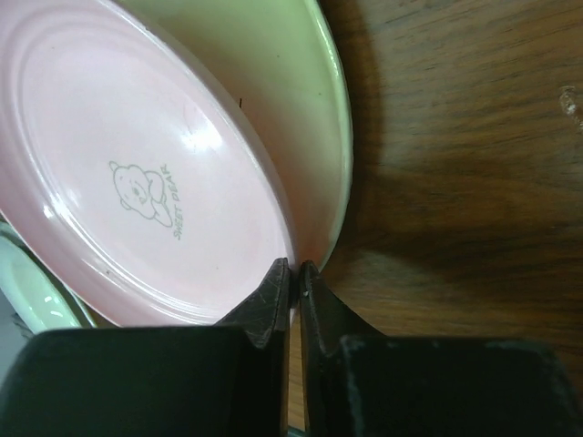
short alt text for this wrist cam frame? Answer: Black gripper at rim of pink plate
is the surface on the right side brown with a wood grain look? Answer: Yes, brown wood grain.
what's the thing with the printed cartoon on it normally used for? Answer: It's a plate, normally used for serving or eating food.
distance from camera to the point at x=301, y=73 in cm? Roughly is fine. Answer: 13 centimeters or so.
